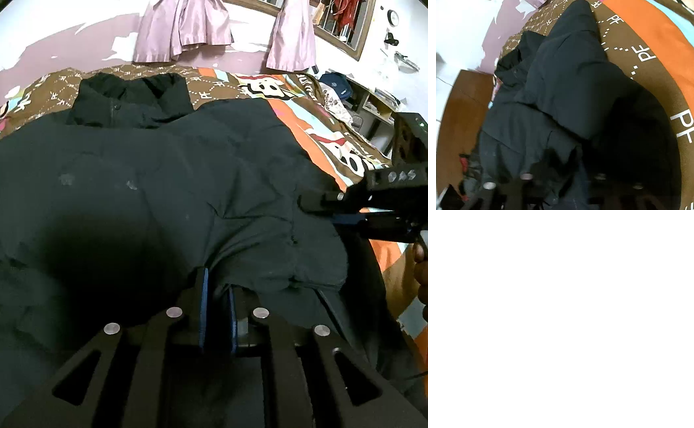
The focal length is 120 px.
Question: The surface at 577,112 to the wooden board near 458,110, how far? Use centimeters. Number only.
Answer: 126.0

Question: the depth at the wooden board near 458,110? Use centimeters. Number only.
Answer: 85.4

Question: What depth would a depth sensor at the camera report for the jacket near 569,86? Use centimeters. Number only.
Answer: 13.3

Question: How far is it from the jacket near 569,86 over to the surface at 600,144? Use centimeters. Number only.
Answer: 6.8

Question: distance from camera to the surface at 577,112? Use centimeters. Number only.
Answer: 11.8

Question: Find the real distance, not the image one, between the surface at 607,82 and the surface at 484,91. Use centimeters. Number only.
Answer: 137.6

